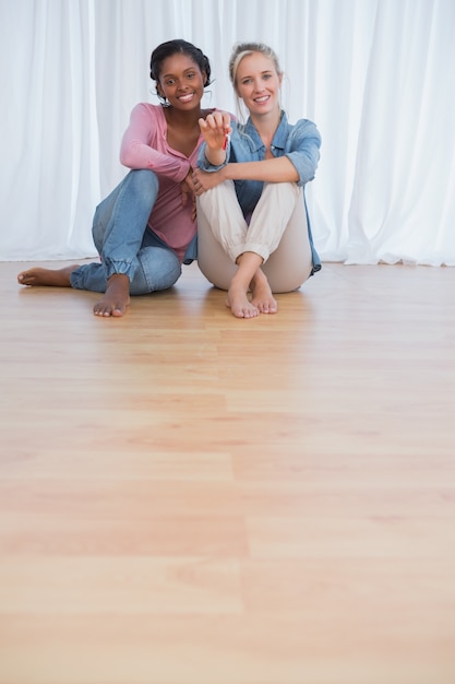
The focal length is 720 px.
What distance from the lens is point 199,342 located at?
1608 millimetres

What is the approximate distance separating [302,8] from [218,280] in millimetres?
1657

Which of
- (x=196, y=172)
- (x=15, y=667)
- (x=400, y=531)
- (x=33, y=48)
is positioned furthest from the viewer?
(x=33, y=48)

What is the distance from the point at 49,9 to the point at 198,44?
0.69m

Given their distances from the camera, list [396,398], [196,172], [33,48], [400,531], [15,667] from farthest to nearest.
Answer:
[33,48], [196,172], [396,398], [400,531], [15,667]

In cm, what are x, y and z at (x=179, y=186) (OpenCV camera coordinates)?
(-15, -48, 221)

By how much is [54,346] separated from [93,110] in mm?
2129

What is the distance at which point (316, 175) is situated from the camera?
3.45 meters

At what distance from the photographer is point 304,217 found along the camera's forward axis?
2215mm

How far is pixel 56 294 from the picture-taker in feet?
7.27

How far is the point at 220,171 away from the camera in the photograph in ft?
6.58

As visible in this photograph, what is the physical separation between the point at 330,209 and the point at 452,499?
2.80 metres

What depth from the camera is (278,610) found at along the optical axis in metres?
0.61

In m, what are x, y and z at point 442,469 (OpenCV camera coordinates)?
(0.27, 0.16, 0.91)

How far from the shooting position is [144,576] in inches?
25.9

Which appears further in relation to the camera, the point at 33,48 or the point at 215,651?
the point at 33,48

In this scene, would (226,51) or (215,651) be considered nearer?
(215,651)

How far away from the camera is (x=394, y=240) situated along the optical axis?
338 cm

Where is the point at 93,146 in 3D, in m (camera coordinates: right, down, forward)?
(-0.63, -0.91, 3.38)

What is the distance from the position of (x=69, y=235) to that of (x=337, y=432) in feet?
8.54

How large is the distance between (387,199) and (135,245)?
1758mm

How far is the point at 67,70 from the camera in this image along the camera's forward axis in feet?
10.7

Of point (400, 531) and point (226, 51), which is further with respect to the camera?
point (226, 51)
